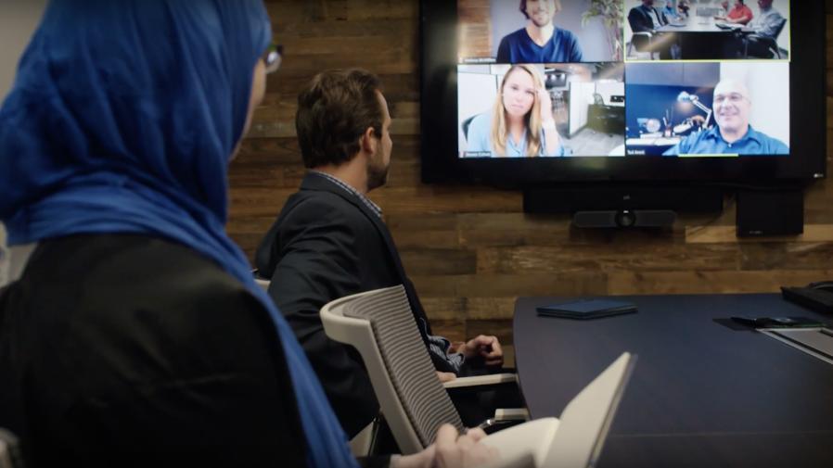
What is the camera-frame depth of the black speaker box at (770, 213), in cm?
382.8
